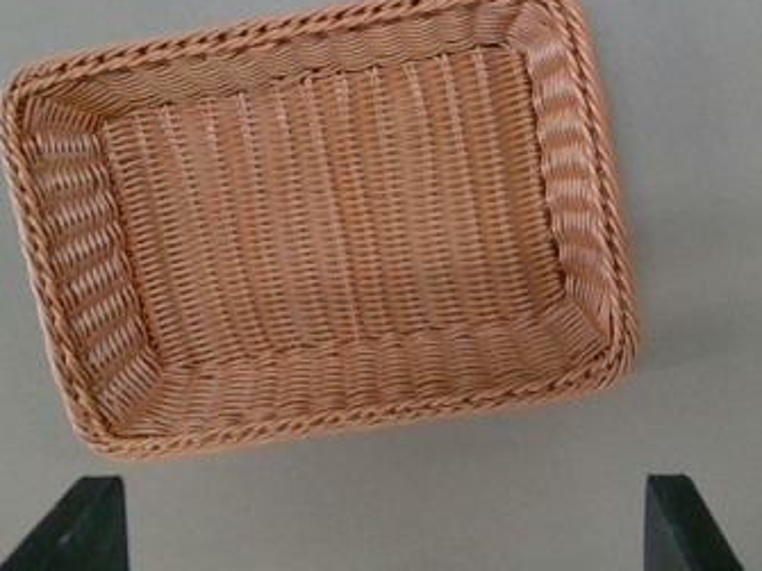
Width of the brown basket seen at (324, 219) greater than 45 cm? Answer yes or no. No
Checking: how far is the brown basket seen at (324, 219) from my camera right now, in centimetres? About 57 cm
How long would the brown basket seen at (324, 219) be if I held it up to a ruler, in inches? About 14 in
